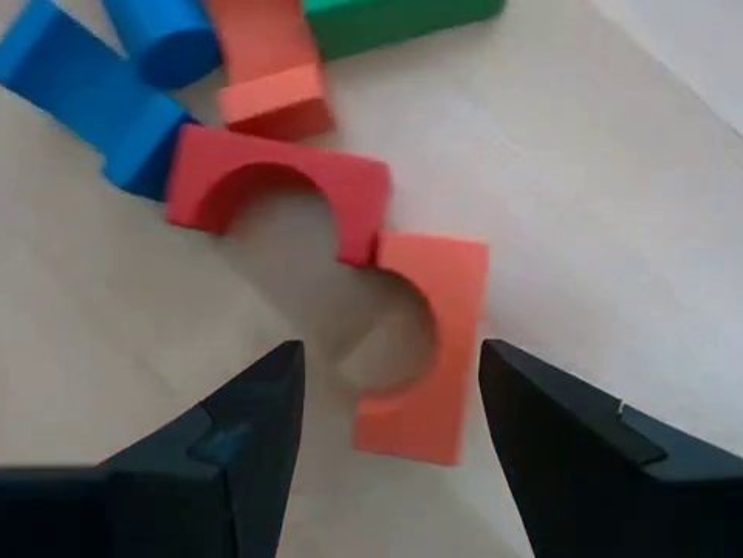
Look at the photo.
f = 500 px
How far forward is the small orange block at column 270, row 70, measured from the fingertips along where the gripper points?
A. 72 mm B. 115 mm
A.
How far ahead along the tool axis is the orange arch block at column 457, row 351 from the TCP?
22 mm
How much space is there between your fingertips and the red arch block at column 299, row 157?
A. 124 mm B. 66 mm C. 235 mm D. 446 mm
B.
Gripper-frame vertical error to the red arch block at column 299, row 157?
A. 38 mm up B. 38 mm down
A.
